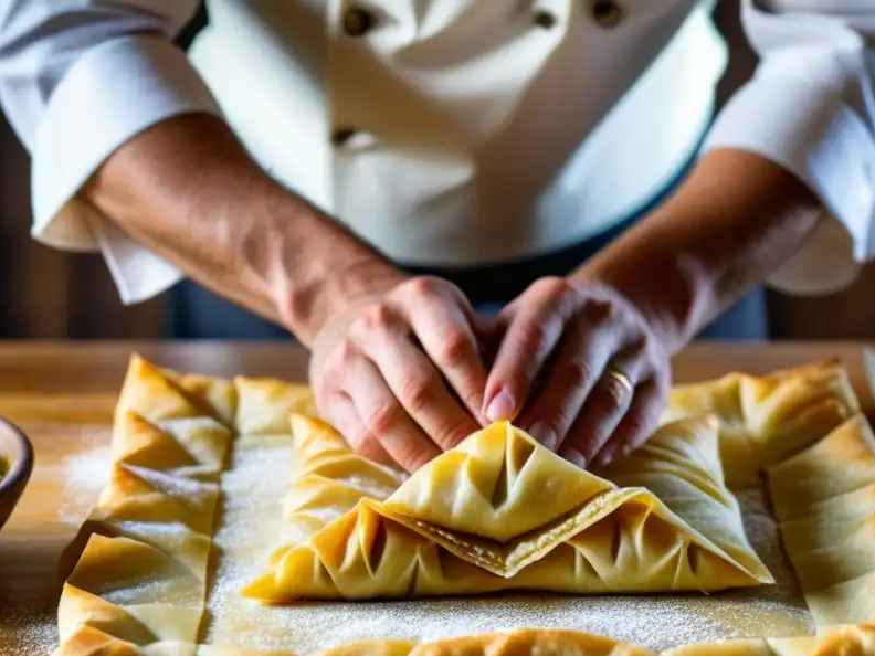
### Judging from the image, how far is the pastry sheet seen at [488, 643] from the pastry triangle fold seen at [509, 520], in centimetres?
9.6 centimetres.

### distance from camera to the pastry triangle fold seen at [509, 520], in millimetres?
1069 millimetres.

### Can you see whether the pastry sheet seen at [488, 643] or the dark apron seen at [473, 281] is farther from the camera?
The dark apron.

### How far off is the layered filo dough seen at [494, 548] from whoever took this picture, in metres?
1.073 metres.

